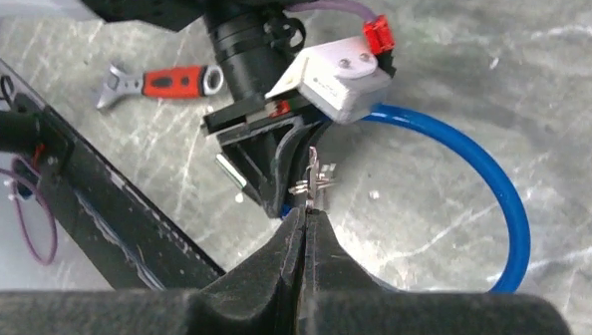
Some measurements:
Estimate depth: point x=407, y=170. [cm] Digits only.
34.0
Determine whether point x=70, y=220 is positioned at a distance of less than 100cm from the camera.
yes
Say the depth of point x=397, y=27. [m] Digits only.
0.354
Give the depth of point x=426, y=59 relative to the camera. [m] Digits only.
0.337
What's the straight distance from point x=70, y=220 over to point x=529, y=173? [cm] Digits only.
58.0
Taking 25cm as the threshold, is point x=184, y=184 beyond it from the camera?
yes
